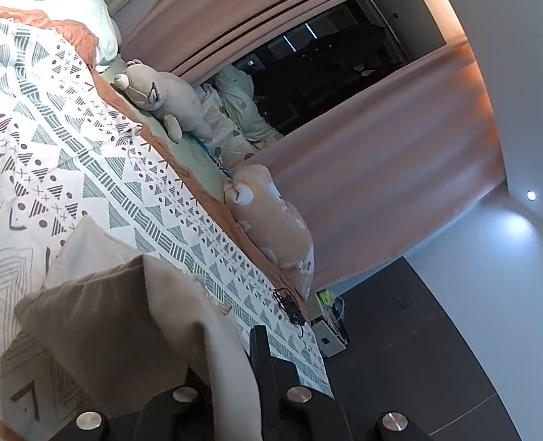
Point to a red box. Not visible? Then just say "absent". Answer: absent
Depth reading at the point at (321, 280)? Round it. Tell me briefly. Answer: The point at (321, 280) has a depth from the camera of 2.1m.
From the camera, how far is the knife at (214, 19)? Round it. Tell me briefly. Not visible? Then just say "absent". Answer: absent
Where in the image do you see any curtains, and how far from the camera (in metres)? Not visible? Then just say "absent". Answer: (382, 150), 1.8m
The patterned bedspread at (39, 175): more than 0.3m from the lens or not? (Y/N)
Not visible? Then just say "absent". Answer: Y
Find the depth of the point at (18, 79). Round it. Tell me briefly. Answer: The estimated depth of the point at (18, 79) from the camera is 0.5m.
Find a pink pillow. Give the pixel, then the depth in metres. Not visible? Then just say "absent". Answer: (276, 226), 1.4m
